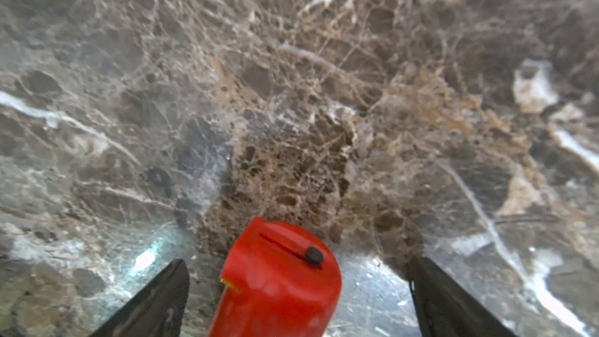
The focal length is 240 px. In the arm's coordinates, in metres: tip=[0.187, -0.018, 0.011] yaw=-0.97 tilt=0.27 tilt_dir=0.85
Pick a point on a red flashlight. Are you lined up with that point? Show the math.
Red flashlight: at (278, 293)
Spot straight below the gripper: (298, 272)
Offset right in the picture ≈ -0.004 m
Offset up in the picture ≈ 0.015 m, after correcting for the viewing angle (in raw pixels, the point is below the landing spot)
Picture right, in the arm's axes = (cos(yaw), sin(yaw)) = (cos(-0.97), sin(-0.97)) = (0.565, -0.825)
Picture up, in the arm's axes = (-sin(yaw), cos(yaw)) = (0.825, 0.565)
Move = offset right · picture right + offset up · picture up = -0.004 · (0.565, -0.825) + 0.015 · (0.825, 0.565) = (0.010, 0.012) m
Target = tip + move = (0.187, -0.018) + (0.010, 0.012) = (0.197, -0.006) m
Length of the move = √(0.010² + 0.012²) = 0.016 m
Lined up (within 0.02 m)? 0.016 < 0.02, so yes
